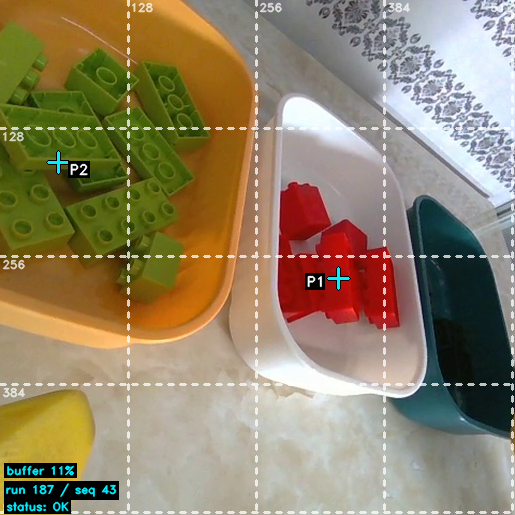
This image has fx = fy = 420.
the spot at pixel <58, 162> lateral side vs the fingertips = left
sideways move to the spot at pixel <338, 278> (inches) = 1.1 to the right
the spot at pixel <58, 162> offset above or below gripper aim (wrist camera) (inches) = 0.9 up
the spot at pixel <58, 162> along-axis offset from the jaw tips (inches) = 5.8
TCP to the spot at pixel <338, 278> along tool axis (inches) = 8.4
